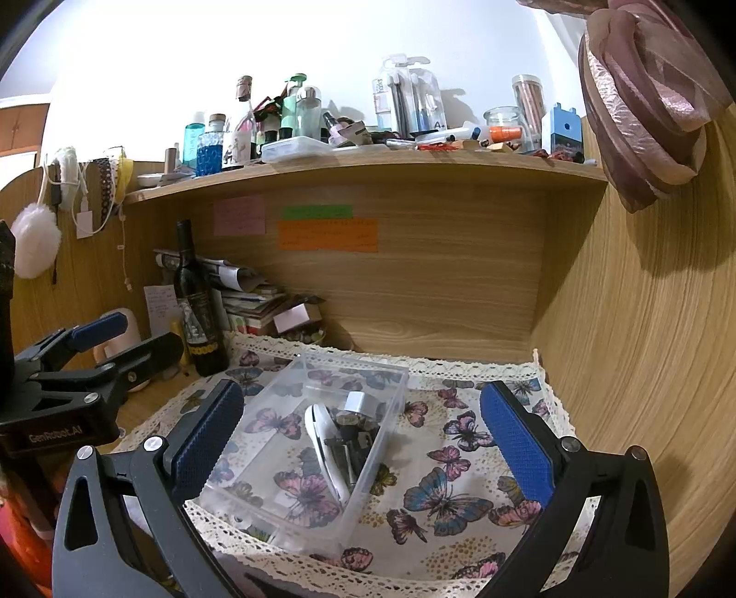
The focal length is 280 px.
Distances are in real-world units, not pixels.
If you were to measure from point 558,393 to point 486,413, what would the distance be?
0.347m

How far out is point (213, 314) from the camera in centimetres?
48.4

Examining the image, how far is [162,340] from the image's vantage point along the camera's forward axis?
0.398 feet

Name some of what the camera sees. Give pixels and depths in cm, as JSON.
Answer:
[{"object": "white block", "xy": [357, 403], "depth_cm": 36.5}]

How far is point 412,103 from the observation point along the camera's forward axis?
38.6 cm

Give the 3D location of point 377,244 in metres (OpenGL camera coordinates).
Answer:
(0.032, 0.115, -0.524)

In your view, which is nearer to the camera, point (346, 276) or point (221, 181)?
point (221, 181)

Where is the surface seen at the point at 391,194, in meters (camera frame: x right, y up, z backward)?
(0.056, 0.201, -0.487)

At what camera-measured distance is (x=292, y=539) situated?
200mm

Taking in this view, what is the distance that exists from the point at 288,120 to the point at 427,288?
40.1 centimetres

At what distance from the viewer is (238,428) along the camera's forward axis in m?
0.346

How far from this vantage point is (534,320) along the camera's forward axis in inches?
18.59

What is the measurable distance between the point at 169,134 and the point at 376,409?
876mm

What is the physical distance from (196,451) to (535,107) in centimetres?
54.7

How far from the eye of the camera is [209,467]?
73 mm

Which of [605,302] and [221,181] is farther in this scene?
[221,181]

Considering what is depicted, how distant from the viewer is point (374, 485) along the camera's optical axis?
273 mm

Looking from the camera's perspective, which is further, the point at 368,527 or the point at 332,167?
the point at 332,167
